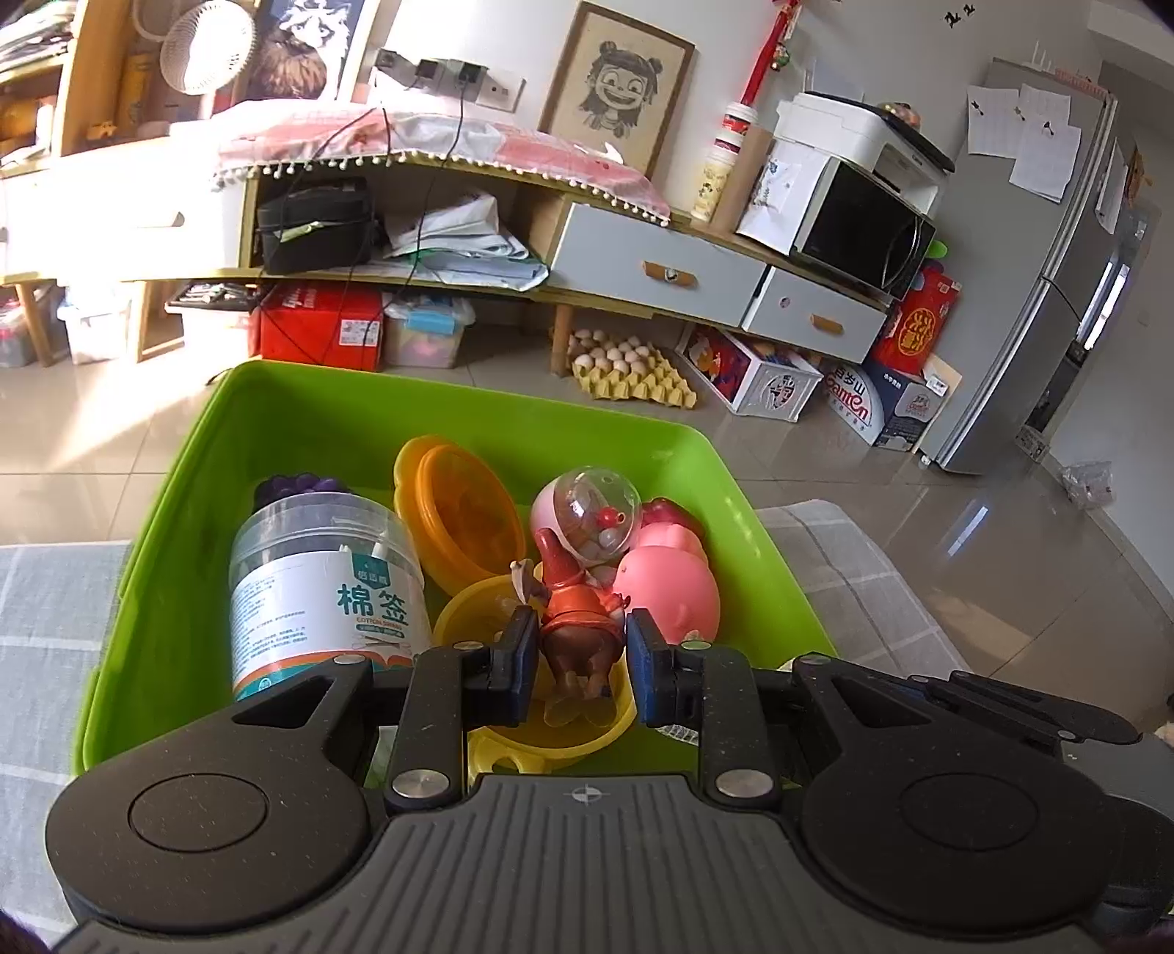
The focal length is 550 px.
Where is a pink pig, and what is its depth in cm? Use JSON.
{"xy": [666, 577], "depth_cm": 22.0}
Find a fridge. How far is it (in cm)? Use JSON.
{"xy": [1029, 260], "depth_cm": 115.9}
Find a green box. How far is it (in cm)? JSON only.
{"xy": [271, 419], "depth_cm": 23.2}
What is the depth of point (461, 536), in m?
0.219
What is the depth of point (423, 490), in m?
0.211
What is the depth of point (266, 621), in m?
0.130
